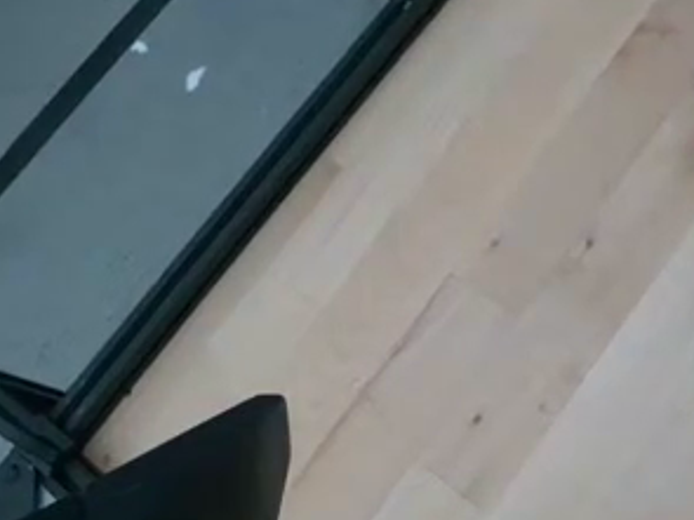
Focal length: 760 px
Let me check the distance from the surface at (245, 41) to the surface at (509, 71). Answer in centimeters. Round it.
130 centimeters

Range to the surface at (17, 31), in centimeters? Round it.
190 centimeters

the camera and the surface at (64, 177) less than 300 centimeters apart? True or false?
true

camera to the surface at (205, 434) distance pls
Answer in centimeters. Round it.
9 centimeters

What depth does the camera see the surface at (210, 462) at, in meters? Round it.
0.09 meters

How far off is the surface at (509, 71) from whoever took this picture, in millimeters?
453 millimeters

